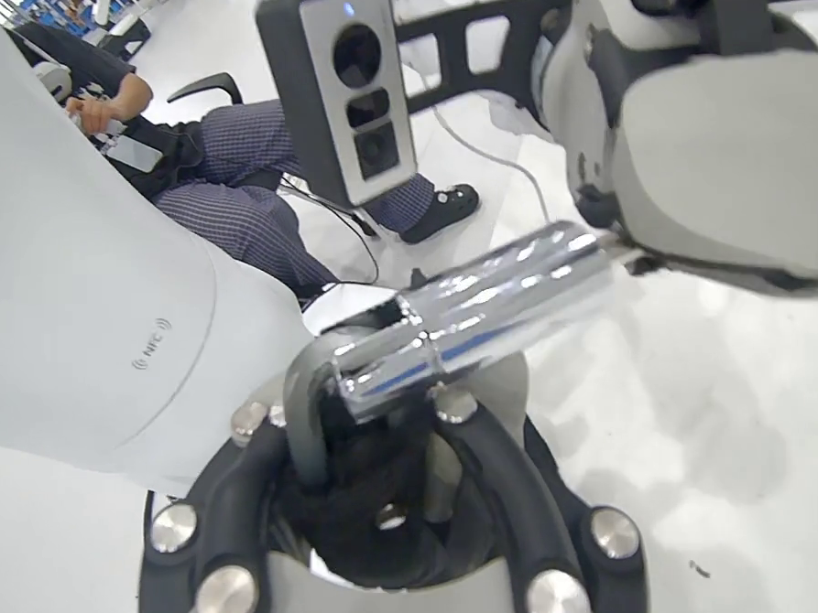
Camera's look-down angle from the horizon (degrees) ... 48°
